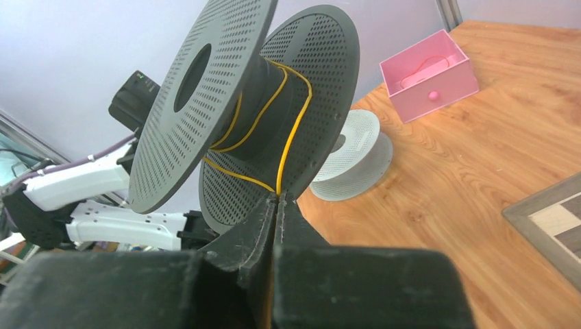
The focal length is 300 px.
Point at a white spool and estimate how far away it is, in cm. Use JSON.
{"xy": [355, 164], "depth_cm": 52.3}
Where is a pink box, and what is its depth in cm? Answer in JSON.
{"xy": [430, 65], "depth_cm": 68.6}
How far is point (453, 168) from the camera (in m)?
0.474
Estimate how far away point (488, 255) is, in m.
0.361
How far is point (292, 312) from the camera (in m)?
0.030
